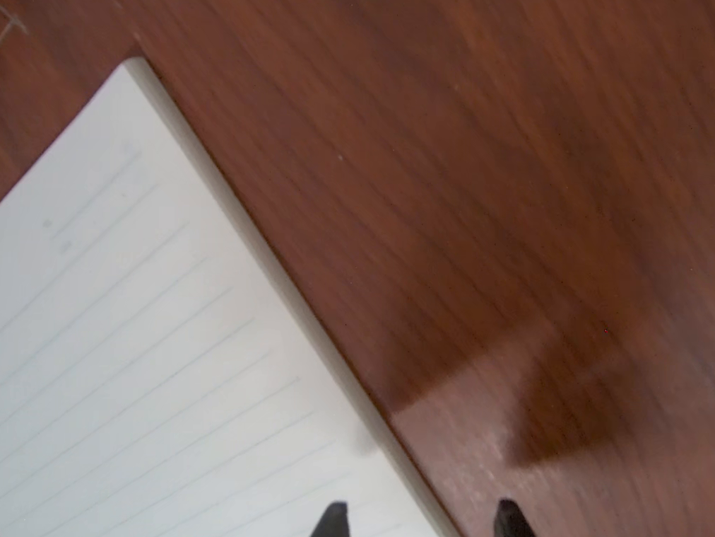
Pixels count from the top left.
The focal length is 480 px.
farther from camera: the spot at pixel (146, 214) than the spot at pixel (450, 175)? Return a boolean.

true

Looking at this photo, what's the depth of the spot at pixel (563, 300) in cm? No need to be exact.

9 centimetres

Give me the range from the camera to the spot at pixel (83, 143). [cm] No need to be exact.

12 centimetres

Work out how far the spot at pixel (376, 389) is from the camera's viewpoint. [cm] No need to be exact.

11 centimetres

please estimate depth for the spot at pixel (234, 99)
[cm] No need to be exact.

10 centimetres

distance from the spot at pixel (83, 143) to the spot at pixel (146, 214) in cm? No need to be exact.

2 centimetres

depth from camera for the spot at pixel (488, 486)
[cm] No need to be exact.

10 centimetres

